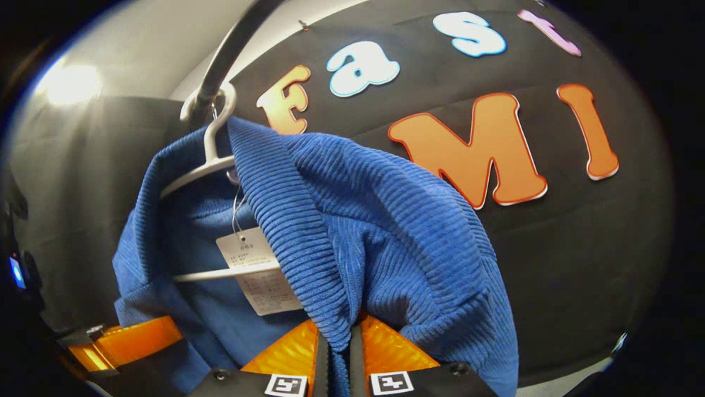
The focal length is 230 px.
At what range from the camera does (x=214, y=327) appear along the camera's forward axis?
14.8 cm

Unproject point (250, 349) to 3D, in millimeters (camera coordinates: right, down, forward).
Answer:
(-86, 147, 143)

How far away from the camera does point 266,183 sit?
124mm

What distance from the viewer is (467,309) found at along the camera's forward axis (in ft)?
0.295

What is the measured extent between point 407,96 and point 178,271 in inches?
25.56

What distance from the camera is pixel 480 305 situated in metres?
0.089

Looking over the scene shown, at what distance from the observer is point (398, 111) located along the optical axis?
581 mm

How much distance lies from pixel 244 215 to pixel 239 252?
3.3 centimetres

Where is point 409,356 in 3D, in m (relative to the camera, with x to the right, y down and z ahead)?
(0.028, 0.080, 0.078)

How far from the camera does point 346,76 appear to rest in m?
0.635

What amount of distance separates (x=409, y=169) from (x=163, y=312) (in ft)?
0.731

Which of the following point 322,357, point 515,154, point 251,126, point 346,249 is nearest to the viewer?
point 322,357

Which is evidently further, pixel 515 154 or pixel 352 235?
pixel 515 154

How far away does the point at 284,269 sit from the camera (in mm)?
110

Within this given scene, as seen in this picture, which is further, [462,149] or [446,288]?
[462,149]

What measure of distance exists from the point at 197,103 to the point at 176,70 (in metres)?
2.049

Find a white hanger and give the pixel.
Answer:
(210, 161)

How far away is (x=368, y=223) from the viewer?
12.8 centimetres
